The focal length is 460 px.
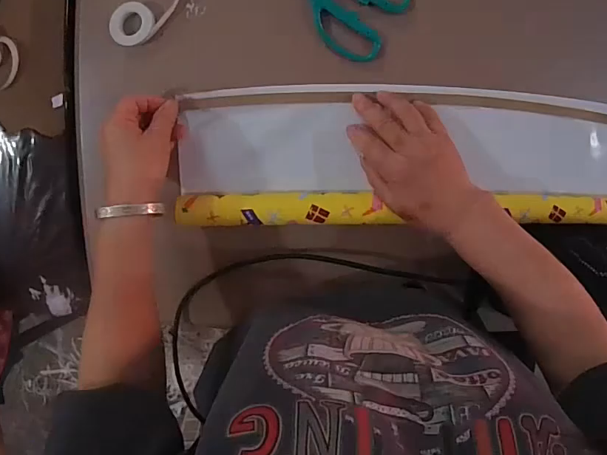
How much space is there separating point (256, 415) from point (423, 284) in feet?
0.95

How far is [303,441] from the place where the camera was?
0.21 m

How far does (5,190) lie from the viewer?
18.07 inches

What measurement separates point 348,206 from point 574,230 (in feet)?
0.86

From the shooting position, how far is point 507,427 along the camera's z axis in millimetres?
209

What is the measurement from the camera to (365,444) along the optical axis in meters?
0.21

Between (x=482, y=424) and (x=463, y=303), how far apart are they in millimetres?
262

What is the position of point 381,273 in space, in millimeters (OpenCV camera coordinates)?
(80, 47, 465)

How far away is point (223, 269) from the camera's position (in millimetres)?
475

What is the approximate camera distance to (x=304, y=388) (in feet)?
0.78

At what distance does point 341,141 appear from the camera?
1.448 feet

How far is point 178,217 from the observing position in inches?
17.40

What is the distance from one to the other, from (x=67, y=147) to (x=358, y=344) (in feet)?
1.23

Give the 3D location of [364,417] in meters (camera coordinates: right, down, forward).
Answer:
(0.032, 0.098, 0.220)

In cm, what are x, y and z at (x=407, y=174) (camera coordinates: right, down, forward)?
(9.3, -4.7, 39.7)

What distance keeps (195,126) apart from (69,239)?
0.20 m

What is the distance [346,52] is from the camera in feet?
1.36
